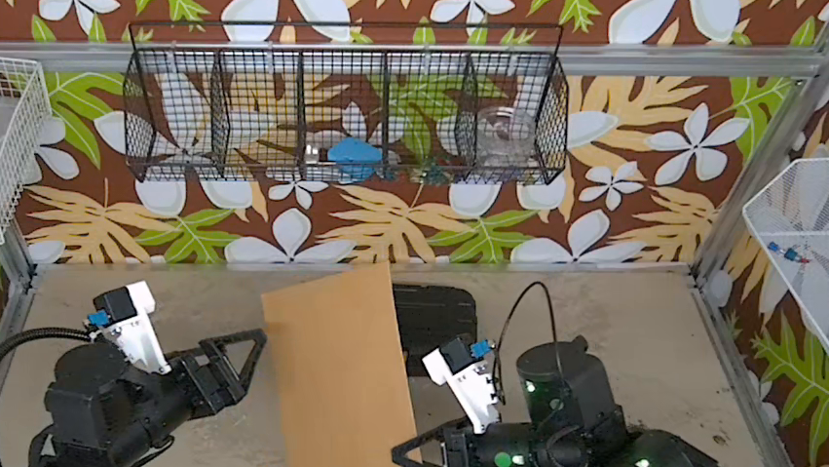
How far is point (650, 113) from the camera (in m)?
1.033
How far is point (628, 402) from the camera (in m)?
1.064
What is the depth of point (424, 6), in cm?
90.9
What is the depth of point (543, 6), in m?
0.911
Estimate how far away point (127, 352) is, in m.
0.675
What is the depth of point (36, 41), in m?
0.951
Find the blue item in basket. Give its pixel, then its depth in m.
(358, 159), 0.955 m
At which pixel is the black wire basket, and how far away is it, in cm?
(221, 101), 98.6 cm
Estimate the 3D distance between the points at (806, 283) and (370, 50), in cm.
69.6
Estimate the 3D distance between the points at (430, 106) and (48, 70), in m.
0.517
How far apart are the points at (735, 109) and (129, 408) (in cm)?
95.6
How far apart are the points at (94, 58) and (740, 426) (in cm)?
104.3
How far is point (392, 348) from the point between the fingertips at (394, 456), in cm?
11.2
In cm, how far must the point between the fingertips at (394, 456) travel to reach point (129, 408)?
27.4
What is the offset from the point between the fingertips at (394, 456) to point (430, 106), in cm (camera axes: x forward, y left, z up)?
25.8, -7.4, 44.4
